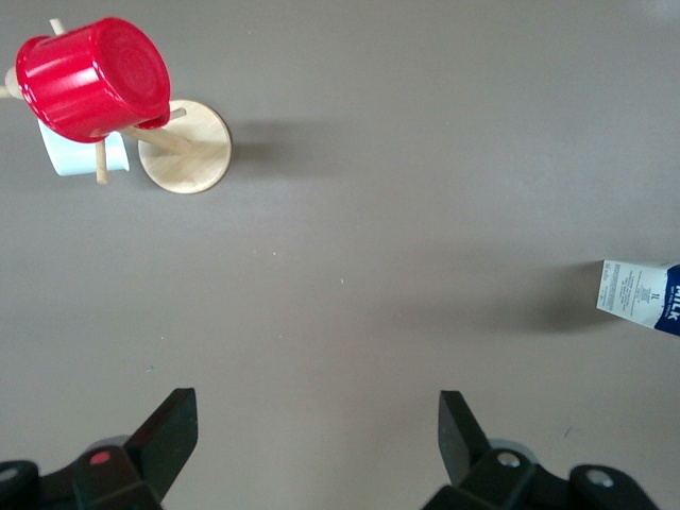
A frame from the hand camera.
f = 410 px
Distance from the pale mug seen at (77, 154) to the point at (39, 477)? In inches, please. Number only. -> 15.1
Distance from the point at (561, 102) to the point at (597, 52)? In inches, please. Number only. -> 3.1
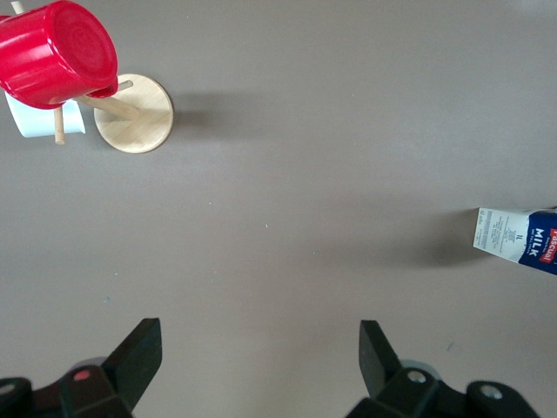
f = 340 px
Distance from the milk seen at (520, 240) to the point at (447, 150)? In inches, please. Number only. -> 7.1
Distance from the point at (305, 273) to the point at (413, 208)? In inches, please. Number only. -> 8.7
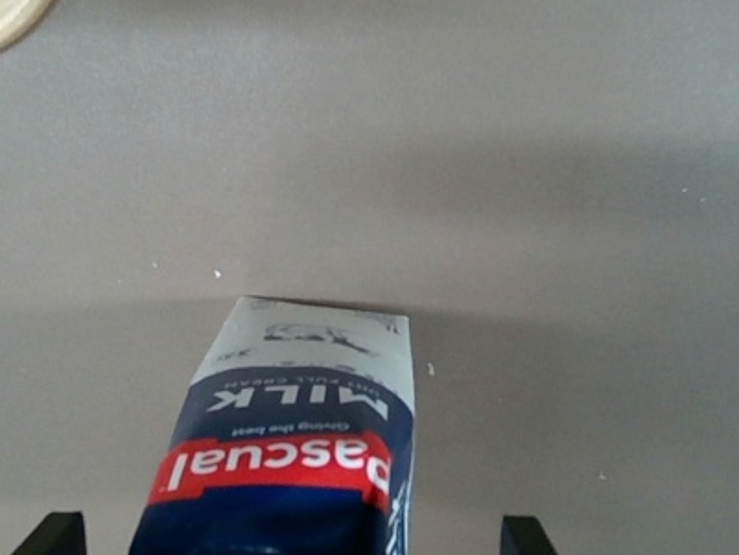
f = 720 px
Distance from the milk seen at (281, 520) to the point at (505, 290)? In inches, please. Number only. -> 7.8
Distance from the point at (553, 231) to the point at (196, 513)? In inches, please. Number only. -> 8.5
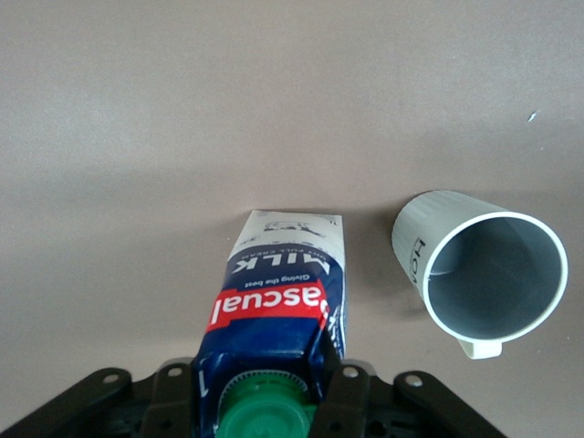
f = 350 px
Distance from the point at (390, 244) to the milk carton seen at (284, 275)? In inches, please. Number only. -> 6.5
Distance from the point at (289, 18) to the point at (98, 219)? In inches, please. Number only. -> 9.0
